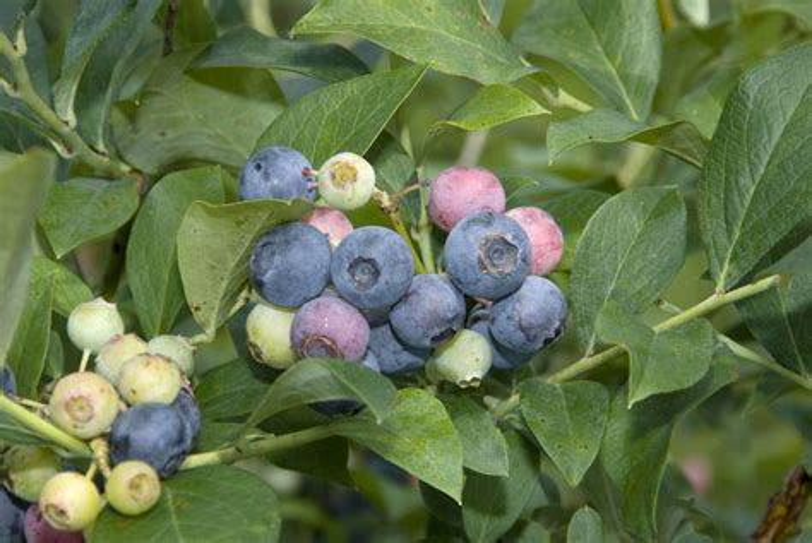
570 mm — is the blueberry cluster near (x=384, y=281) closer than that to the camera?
Yes.
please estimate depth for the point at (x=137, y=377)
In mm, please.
408
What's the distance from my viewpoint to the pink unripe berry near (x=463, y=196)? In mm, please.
449
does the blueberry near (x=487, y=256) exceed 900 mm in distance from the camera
No.
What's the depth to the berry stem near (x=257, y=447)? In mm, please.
433
